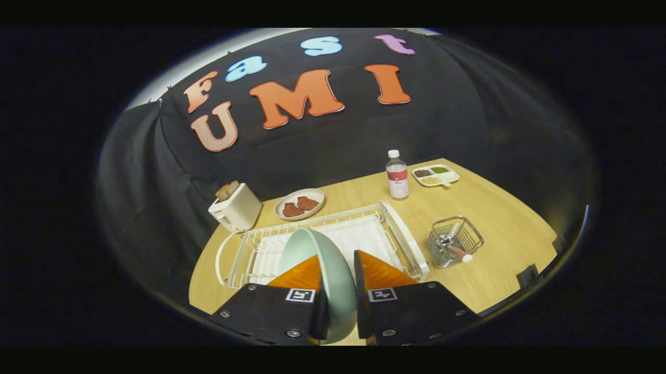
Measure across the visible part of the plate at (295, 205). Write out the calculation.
Real span ≈ 19.7 cm
Edge pixels: (275, 213), (324, 196)
Span in pixels = √((324 - 275)² + (213 - 196)²) = 52 px
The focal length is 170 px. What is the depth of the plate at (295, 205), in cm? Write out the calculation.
Distance from the camera = focal length · real span / span in pixels = 170 · 19.7 / 52 = 64.4 cm
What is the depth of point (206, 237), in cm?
93.6
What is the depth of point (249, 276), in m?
0.447
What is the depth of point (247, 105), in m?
0.550
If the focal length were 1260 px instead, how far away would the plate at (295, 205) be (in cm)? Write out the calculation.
Distance from the camera = focal length · real span / span in pixels = 1260 · 19.7 / 52 = 477.3 cm
